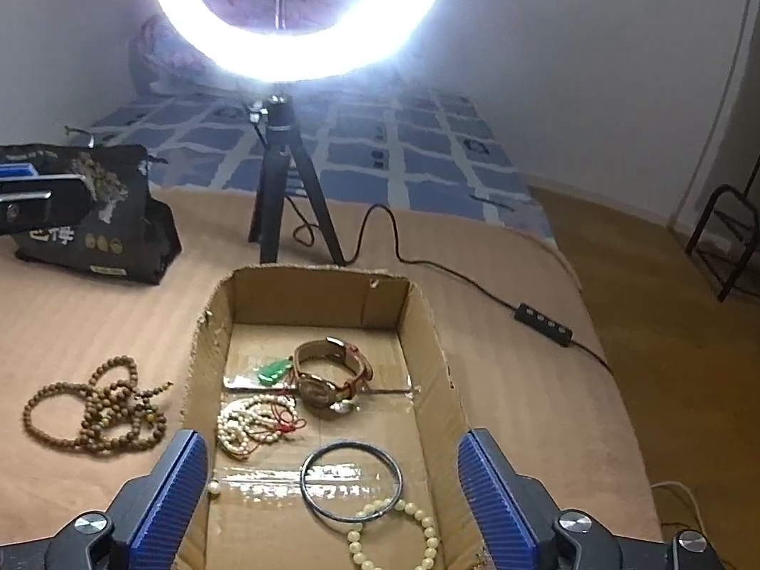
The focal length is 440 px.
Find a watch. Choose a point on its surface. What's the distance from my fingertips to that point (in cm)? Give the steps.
Where the fingertips would meet: at (335, 441), depth ≈ 12.9 cm
Watch: at (315, 391), depth ≈ 33.0 cm
Forward = object depth − fingertip depth = 33.0 − 12.9 = 20.1 cm
Right of the fingertips ≈ -1.4 cm
Down from the fingertips ≈ 1.8 cm
Straight-line distance = √(forward² + right² + down²) = √(20.1² + (-1.4)² + 1.8²) = 20.2 cm
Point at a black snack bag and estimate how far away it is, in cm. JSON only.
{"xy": [126, 237], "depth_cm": 40.0}
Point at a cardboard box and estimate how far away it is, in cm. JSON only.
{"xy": [253, 539], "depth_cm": 25.3}
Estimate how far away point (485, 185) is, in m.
0.753
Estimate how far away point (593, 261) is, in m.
1.246
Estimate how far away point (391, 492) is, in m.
0.289
